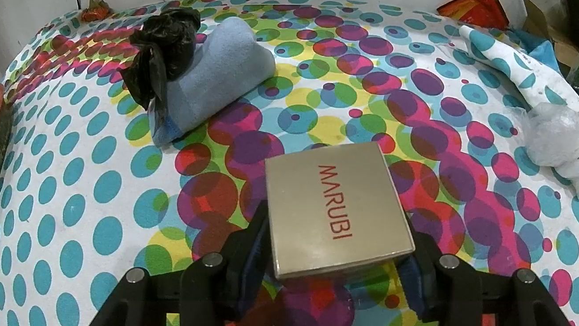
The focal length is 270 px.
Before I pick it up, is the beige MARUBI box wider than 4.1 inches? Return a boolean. False
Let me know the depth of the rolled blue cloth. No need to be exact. Approx. 6 inches.
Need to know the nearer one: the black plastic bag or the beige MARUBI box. The beige MARUBI box.
